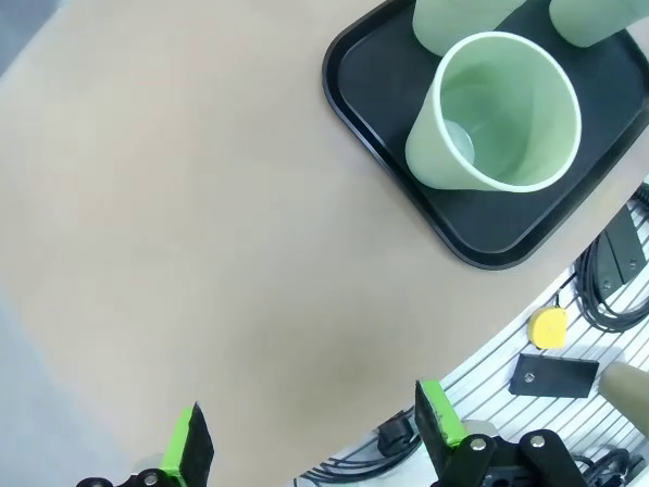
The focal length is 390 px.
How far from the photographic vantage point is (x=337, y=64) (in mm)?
324

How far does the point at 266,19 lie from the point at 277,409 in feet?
1.208

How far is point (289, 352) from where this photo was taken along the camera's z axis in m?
0.349

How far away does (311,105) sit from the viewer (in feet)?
1.082

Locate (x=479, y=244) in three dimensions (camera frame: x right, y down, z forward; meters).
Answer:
(0.139, 0.000, 0.334)

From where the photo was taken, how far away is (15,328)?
35.0cm

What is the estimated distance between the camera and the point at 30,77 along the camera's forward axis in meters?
0.325

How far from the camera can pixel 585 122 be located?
32.5 cm

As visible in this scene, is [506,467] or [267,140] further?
[267,140]

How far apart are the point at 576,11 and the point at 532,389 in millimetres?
481

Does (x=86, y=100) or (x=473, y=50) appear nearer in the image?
(x=473, y=50)

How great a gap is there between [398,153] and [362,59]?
9.1 cm

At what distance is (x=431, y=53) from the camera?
321 millimetres

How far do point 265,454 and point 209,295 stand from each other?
6.88 inches

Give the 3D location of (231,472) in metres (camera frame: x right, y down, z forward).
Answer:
(-0.098, 0.242, 0.362)

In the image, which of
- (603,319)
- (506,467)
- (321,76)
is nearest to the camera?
(506,467)

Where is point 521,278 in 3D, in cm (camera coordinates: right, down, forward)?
(18.6, 3.2, 34.0)

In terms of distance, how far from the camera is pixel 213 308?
1.134 ft

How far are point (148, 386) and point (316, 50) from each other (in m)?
0.361

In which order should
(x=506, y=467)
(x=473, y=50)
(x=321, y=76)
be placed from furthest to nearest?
1. (x=321, y=76)
2. (x=473, y=50)
3. (x=506, y=467)

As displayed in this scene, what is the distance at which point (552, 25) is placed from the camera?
31.5cm

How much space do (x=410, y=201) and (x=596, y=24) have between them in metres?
0.252
